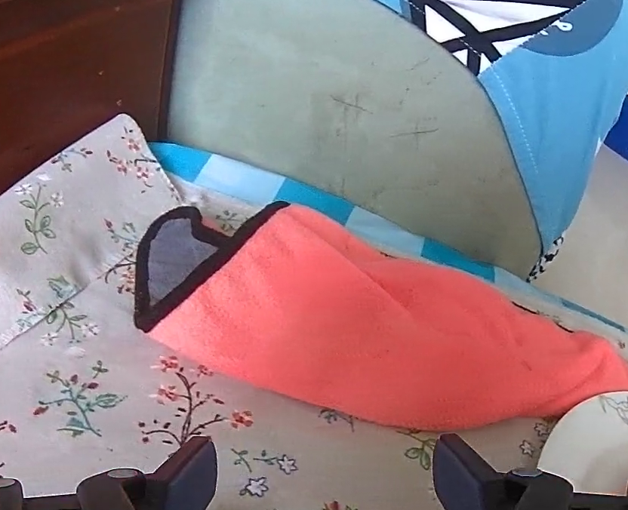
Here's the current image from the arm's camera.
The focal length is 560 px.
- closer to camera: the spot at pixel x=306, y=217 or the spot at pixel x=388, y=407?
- the spot at pixel x=388, y=407
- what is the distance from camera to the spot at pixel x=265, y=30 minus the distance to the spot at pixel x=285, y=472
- 14.8cm
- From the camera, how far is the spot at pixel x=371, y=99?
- 37.6cm
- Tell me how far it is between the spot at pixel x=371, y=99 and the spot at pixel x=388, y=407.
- 21.3cm
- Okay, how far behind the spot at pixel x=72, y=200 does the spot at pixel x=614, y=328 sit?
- 6.0cm
